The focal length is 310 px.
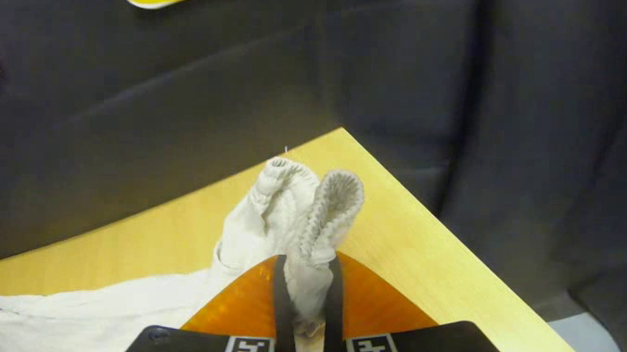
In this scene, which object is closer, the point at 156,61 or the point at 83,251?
the point at 156,61

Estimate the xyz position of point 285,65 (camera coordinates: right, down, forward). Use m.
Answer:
(-0.039, -0.176, 0.388)

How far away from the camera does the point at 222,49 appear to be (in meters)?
0.314

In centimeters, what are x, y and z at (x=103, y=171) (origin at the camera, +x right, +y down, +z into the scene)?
(-31.3, 0.7, 36.6)

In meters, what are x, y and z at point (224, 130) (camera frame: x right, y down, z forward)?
(-0.138, -0.079, 0.441)

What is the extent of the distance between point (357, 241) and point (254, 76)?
297mm

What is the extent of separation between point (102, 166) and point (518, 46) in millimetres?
704

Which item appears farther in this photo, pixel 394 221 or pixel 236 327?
pixel 394 221

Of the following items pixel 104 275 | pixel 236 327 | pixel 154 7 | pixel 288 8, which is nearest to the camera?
pixel 236 327

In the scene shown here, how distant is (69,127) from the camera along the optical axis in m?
0.277

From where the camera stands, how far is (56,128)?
0.265 m

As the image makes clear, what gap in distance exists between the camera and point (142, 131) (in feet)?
1.149

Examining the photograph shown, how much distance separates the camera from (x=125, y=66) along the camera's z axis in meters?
0.264

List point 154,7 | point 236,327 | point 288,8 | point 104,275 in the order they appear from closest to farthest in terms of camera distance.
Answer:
point 236,327
point 154,7
point 288,8
point 104,275

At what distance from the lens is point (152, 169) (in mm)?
425

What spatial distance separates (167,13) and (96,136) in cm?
20.7

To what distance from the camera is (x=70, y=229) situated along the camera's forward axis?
42.2cm

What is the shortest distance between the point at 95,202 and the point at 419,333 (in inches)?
20.35

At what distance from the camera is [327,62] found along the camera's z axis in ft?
1.383

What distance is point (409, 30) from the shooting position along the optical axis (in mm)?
417

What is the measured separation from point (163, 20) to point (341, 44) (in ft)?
0.856

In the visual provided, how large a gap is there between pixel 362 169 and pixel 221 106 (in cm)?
26.8

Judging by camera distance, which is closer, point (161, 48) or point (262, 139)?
point (161, 48)
